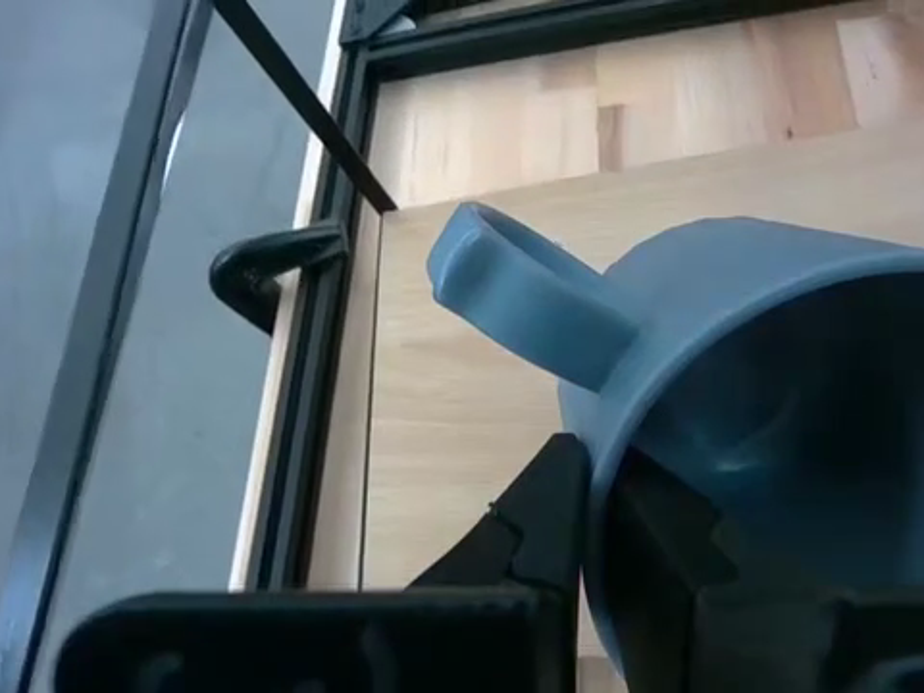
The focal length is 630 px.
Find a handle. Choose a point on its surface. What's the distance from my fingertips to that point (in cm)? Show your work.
Where the fingertips would meet: pixel (586, 462), depth: about 11.0 cm
Handle: pixel (509, 280), depth: about 9.2 cm
Ahead = object depth - fingertip depth = 9.2 - 11.0 = -1.8 cm
Right of the fingertips: about -1.3 cm
Down from the fingertips: about -3.0 cm
Total distance = sqrt(ahead^2 + right^2 + down^2) = sqrt((-1.8)^2 + (-1.3)^2 + (-3.0)^2) = 3.7 cm
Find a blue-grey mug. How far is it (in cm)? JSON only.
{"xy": [876, 387], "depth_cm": 14.2}
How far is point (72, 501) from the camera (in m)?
0.122
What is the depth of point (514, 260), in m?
0.092
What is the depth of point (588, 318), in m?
0.095
